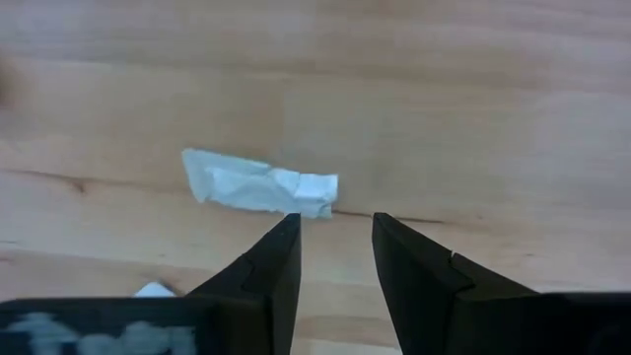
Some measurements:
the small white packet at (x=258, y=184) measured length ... 0.058 m
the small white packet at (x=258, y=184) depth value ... 0.120 m
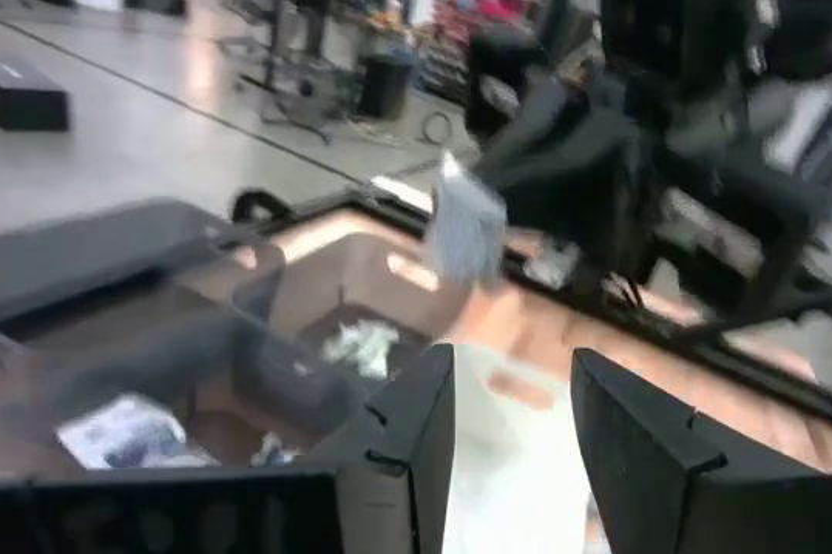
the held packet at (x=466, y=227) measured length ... 0.040 m
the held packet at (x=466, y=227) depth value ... 0.180 m
